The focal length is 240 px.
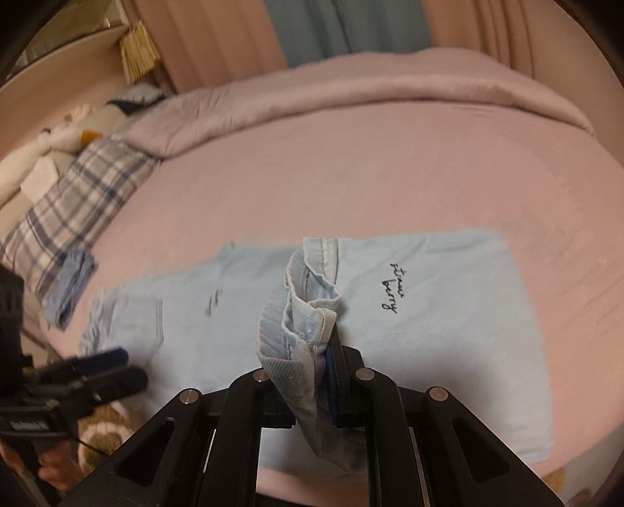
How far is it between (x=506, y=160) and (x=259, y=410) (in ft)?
1.299

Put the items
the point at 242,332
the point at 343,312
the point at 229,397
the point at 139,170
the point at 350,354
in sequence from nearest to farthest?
the point at 229,397, the point at 350,354, the point at 343,312, the point at 242,332, the point at 139,170

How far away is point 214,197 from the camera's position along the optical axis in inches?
14.77

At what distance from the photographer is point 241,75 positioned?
1010mm

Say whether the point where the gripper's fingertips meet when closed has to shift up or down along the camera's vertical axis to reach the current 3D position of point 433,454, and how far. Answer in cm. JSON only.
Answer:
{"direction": "down", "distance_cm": 1.8}

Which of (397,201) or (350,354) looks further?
(397,201)

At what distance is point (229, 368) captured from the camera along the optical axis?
0.166 metres

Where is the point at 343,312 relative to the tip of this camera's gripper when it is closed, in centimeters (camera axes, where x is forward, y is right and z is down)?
(1.9, 1.9, -0.9)

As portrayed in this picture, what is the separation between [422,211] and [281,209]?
0.537 ft

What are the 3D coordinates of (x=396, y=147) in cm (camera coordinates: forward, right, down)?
(31.5, 12.7, -18.2)

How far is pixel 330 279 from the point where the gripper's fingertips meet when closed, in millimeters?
44

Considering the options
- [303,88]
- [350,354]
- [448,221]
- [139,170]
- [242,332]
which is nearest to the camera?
[350,354]

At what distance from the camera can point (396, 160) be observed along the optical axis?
0.959 feet

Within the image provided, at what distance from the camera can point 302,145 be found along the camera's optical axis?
405 mm

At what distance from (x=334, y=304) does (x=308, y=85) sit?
632 mm

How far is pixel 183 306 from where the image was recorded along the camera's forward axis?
0.223 metres

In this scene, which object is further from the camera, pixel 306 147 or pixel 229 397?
pixel 306 147

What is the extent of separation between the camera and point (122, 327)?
22.8cm

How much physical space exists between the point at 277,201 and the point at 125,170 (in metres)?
0.731

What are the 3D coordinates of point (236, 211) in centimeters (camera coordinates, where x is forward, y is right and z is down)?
(31.7, -10.4, -7.8)

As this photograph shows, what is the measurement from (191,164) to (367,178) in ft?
1.731

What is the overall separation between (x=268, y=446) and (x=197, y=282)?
181mm

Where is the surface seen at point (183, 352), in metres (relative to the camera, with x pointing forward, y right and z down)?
(0.186, -0.115, 0.075)

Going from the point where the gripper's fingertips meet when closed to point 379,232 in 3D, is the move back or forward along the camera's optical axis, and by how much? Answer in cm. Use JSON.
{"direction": "forward", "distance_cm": 9.0}

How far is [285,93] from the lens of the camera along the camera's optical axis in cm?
53.2

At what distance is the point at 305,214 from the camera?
0.268 metres
